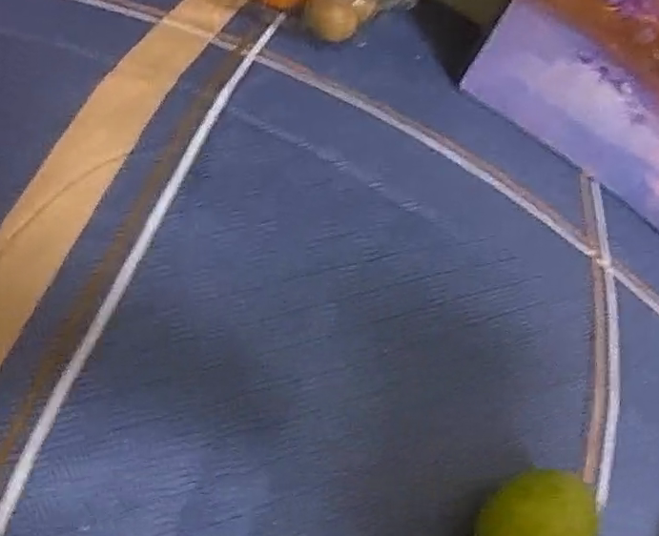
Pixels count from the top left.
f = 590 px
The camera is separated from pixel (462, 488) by 18.5 cm.
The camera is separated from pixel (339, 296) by 20.4 cm.
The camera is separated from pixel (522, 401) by 21.5 cm.
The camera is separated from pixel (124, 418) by 15.3 cm.
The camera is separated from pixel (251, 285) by 19.2 cm.
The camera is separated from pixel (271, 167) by 22.3 cm.
